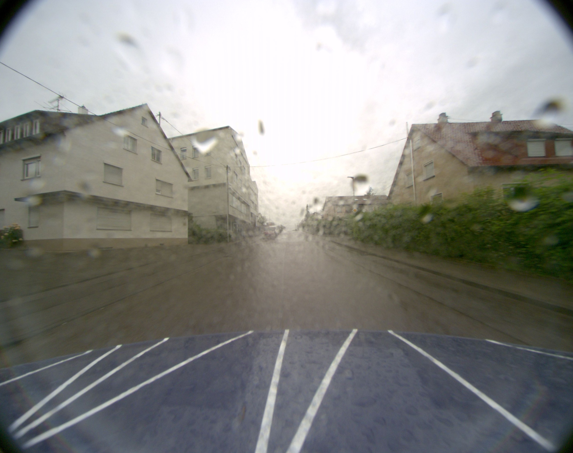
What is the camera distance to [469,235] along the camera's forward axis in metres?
6.75

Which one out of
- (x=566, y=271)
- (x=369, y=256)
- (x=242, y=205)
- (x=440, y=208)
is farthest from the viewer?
(x=242, y=205)

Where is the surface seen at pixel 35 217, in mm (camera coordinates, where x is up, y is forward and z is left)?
(715, 12289, 15421)

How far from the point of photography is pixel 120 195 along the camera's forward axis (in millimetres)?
14530

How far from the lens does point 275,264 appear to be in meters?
9.27

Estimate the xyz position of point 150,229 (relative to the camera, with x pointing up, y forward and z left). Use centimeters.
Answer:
(-5, 1667, 1137)

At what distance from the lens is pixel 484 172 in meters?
11.9

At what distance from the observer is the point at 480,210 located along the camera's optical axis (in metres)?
6.63

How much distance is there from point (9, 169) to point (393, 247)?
24952mm

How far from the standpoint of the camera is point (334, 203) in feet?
157

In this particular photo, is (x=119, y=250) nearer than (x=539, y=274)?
No

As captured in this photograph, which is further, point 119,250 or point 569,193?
point 119,250

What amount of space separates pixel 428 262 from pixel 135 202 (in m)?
19.4

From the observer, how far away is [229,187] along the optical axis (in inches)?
1022

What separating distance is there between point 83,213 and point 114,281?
9438 millimetres

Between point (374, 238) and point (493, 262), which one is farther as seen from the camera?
point (374, 238)

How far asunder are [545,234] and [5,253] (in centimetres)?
2245

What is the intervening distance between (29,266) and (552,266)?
17116mm

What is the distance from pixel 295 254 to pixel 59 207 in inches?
552

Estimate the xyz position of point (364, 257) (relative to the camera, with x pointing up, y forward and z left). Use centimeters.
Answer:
(-154, 1088, -414)

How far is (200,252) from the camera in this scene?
13689mm

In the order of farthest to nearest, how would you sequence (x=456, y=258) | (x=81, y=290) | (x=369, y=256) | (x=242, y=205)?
1. (x=242, y=205)
2. (x=369, y=256)
3. (x=456, y=258)
4. (x=81, y=290)

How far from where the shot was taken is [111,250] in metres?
13.8
